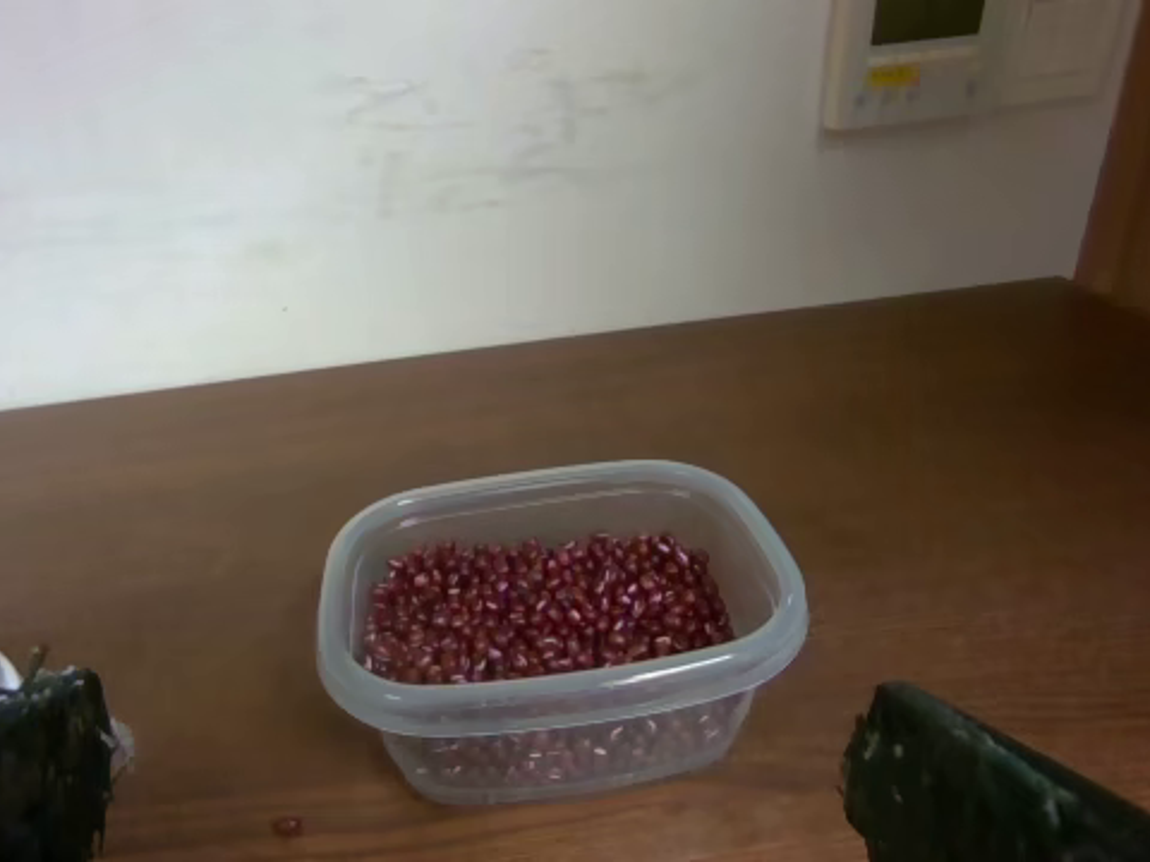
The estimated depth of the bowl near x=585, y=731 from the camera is 24.7 cm.
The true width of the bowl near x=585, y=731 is 15.3 cm.
